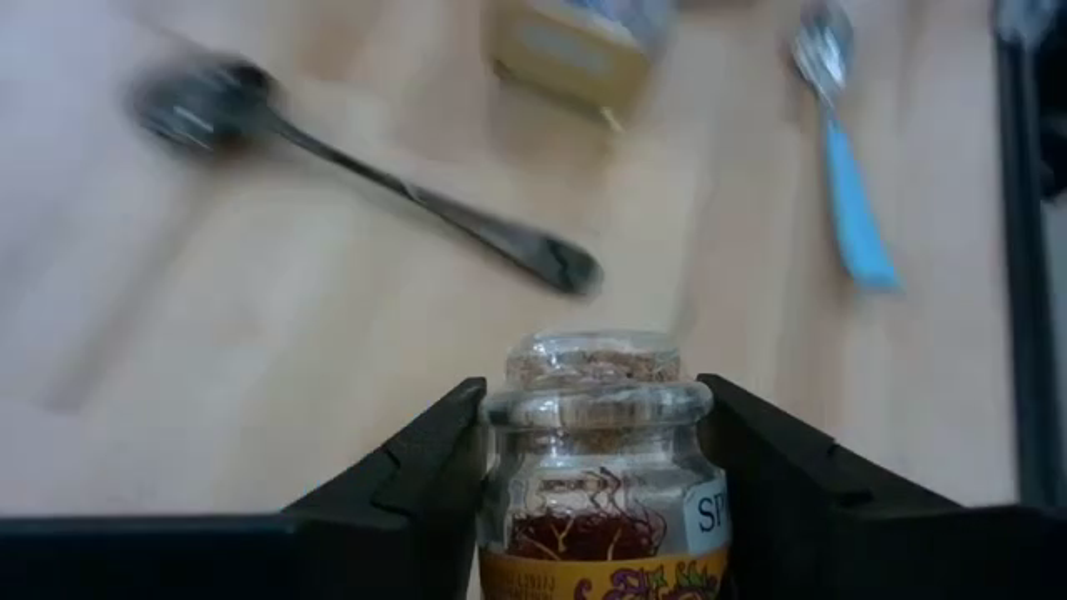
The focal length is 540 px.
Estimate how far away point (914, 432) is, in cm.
20.0
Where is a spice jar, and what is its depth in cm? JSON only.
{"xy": [606, 510], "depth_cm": 6.9}
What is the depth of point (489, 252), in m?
0.21
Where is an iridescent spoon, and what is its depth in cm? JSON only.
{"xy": [202, 105], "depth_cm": 20.5}
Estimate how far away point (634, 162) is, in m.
0.23
